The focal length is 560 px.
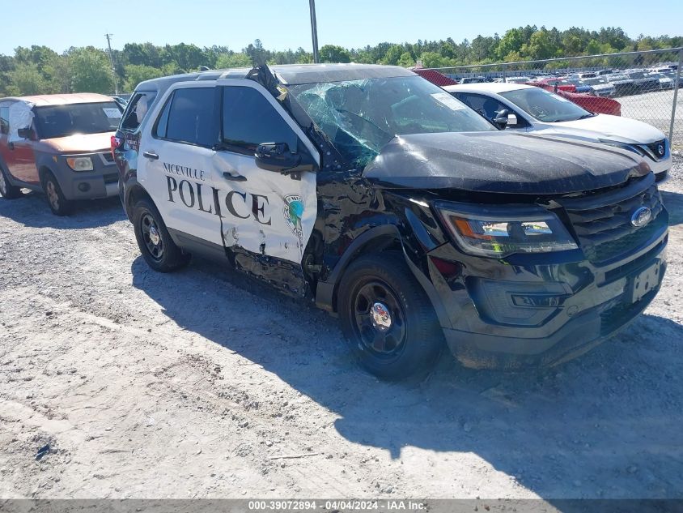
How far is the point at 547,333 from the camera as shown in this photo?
9.28ft

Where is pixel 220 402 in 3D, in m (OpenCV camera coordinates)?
(-0.78, 0.94, 3.59)

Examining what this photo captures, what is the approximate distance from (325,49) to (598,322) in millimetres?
69353

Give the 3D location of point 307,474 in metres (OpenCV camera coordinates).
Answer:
(-0.17, 1.12, 2.87)

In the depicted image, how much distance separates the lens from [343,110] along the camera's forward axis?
395 centimetres

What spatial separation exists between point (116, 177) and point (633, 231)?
797 centimetres

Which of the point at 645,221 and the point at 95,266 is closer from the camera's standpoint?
the point at 645,221

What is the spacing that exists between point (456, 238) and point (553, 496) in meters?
1.31

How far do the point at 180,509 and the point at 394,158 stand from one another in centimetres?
222

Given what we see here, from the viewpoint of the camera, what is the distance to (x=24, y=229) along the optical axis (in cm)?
857

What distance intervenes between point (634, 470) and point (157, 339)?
348cm

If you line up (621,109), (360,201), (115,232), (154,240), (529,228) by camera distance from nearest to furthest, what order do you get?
(529,228)
(360,201)
(154,240)
(115,232)
(621,109)

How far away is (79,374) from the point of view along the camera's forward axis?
4069 millimetres

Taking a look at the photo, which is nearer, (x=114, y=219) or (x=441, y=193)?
(x=441, y=193)

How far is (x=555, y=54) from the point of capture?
72.1 metres

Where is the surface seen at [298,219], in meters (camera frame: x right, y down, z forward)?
(-0.31, -0.26, 3.93)

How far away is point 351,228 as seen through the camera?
140 inches

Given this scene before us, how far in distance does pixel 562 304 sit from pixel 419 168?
3.47 feet

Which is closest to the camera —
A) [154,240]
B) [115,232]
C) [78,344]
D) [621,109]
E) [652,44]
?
[78,344]

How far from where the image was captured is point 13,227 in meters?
8.79

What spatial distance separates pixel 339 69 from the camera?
440cm

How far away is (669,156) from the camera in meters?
7.50

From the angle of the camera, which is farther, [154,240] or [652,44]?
[652,44]
